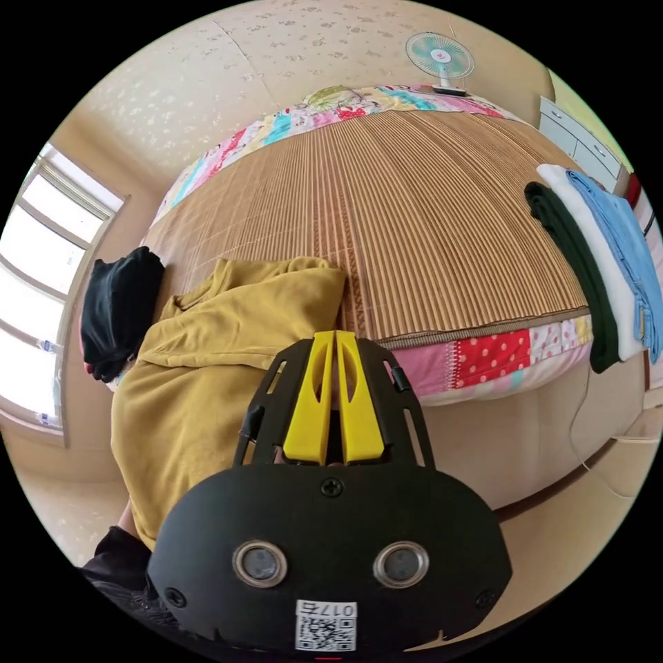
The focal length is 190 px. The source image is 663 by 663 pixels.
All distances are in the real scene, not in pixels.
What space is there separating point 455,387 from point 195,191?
116.8 centimetres

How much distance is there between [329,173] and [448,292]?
369 millimetres

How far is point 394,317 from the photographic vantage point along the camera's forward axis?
0.709ft

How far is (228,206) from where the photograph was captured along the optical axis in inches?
16.95

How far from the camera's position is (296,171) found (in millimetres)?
392

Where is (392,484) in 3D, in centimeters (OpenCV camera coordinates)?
(1.7, 4.2, 4.4)

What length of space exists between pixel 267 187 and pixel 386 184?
12.28 inches

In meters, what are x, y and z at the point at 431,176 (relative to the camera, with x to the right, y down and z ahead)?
(0.194, -0.310, 0.265)

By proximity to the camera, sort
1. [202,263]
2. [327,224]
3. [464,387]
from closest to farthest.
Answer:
[464,387], [327,224], [202,263]

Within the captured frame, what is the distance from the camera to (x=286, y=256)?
0.30m

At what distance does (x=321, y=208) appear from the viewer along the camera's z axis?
1.028ft

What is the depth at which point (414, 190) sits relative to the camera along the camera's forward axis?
0.26m

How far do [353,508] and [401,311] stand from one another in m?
0.21

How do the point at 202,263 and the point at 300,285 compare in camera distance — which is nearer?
the point at 300,285

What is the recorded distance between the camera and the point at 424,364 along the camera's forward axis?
20.1cm

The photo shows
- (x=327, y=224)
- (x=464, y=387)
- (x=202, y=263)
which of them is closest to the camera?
(x=464, y=387)

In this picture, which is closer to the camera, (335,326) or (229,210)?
(335,326)

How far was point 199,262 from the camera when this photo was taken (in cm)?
39.5

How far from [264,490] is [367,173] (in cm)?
47.2

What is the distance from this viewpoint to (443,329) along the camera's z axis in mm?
196

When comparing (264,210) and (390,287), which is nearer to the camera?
(390,287)

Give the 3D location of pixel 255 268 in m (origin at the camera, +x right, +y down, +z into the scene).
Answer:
(-0.125, -0.111, 0.291)

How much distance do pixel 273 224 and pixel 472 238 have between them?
356 millimetres
